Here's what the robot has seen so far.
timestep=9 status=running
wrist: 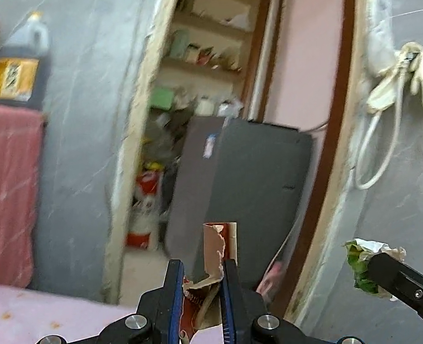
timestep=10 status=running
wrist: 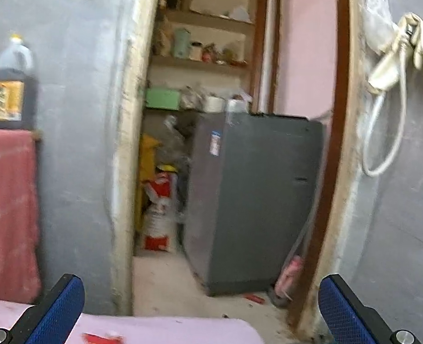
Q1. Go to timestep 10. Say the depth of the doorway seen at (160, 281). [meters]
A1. about 1.316 metres

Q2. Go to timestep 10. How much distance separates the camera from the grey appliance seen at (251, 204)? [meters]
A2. about 1.183 metres

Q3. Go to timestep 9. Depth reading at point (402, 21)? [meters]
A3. about 0.789 metres

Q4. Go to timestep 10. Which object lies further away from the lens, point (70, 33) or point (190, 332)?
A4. point (70, 33)

